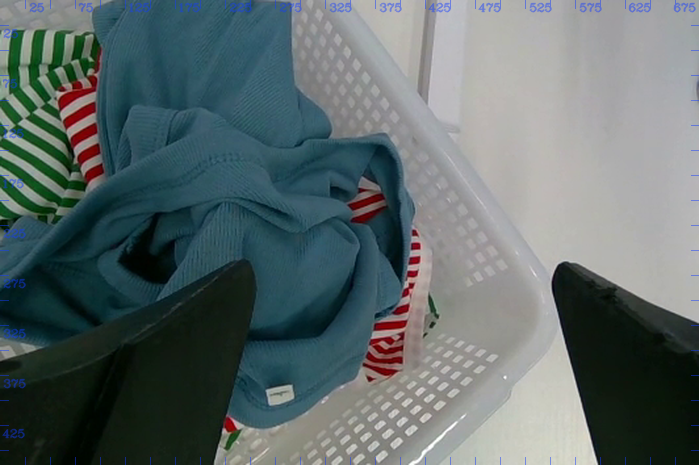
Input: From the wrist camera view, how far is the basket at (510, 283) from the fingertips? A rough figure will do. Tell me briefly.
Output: The separation between the fingertips and the basket at (510, 283) measures 177 mm.
